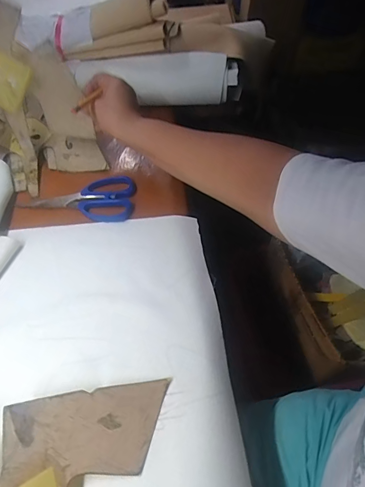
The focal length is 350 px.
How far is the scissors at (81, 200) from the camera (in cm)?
52.0
